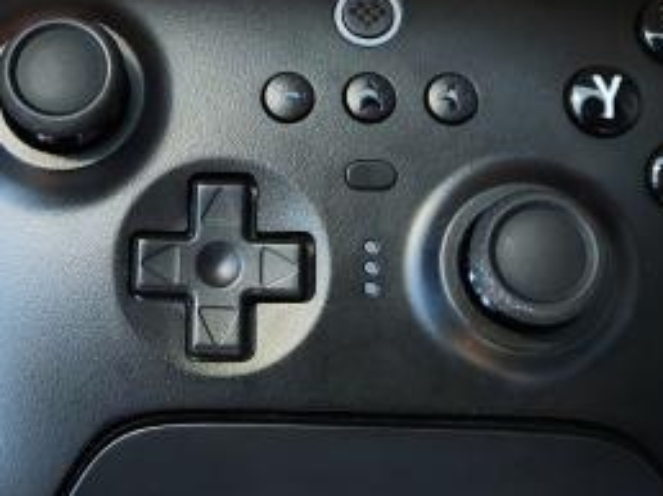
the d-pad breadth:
28 mm.
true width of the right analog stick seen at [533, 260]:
21 mm.
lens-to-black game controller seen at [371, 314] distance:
273 mm.
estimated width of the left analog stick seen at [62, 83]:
20 mm.
